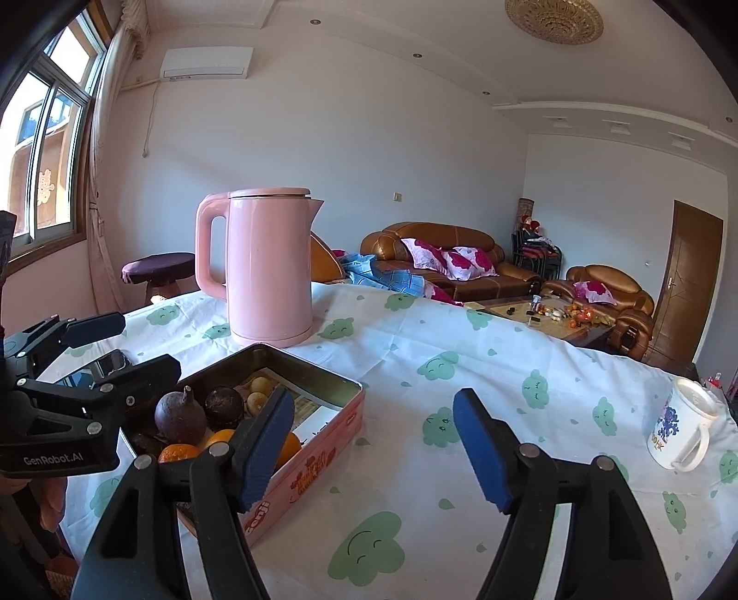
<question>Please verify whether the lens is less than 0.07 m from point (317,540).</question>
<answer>no</answer>
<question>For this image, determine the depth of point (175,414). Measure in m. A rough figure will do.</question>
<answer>0.2</answer>
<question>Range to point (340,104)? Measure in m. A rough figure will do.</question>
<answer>2.2</answer>
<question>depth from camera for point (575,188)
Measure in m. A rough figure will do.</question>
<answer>3.1</answer>
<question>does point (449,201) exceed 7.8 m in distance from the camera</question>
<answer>no</answer>
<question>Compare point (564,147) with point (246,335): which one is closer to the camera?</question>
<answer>point (246,335)</answer>
